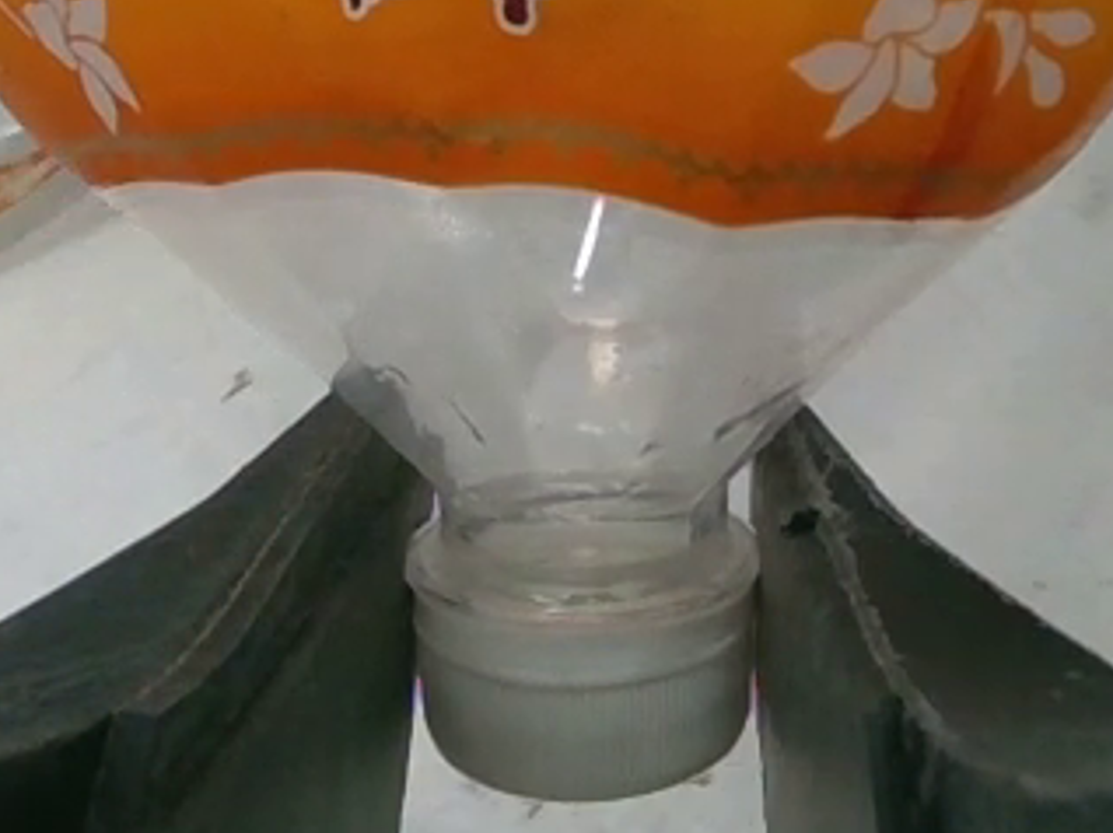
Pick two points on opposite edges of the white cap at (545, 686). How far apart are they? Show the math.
Actual size ≈ 2.6 cm
Endpoints: (425, 711), (751, 645)
Size in the image = √((751 − 425)² + (711 − 645)²) = 333 px
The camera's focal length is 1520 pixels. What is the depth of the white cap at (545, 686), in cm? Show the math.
Depth = focal length × actual size ÷ size in the image = 1520 × 2.6 ÷ 333 = 11.9 cm
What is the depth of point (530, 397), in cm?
10.4
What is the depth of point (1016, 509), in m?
0.41
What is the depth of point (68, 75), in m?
0.10
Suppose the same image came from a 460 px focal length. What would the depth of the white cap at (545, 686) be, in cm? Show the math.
Depth = focal length × actual size ÷ size in the image = 460 × 2.6 ÷ 333 = 3.6 cm
